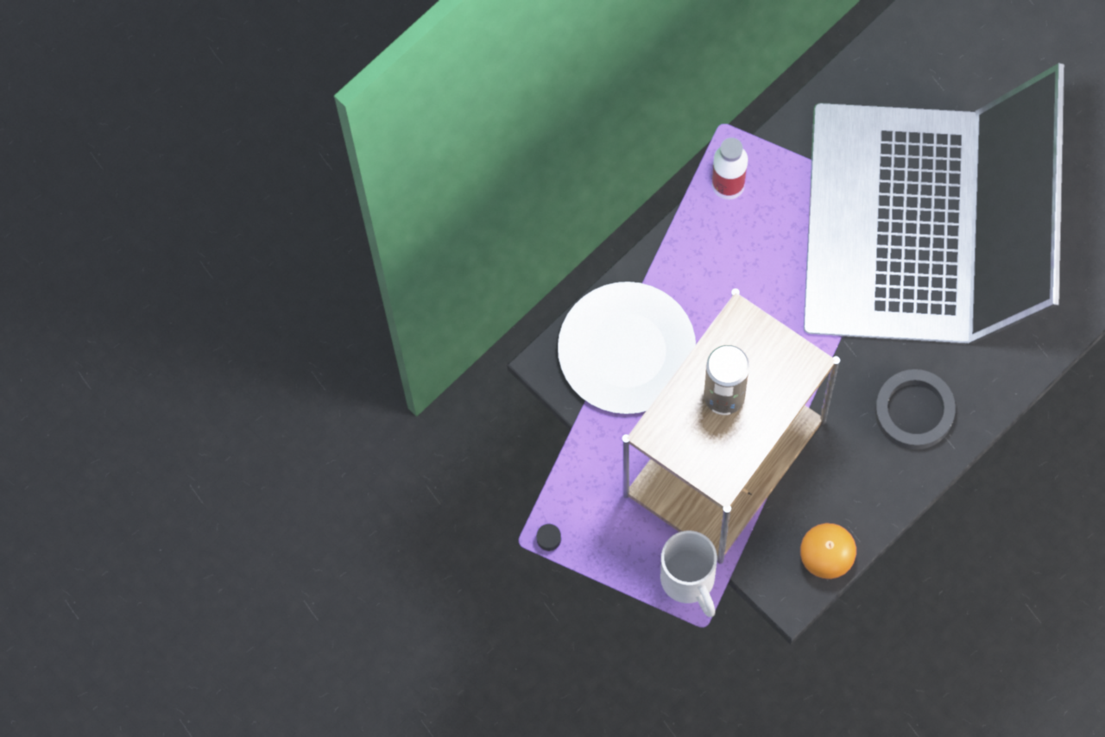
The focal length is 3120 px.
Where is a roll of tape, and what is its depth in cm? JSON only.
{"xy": [928, 383], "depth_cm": 418.5}
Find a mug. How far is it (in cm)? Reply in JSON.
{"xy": [689, 569], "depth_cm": 413.5}
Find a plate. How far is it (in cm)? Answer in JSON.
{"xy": [624, 345], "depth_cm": 422.8}
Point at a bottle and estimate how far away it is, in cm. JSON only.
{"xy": [729, 169], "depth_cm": 419.0}
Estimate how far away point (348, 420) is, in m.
5.073
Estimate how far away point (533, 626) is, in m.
4.966
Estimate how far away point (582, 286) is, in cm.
513.1
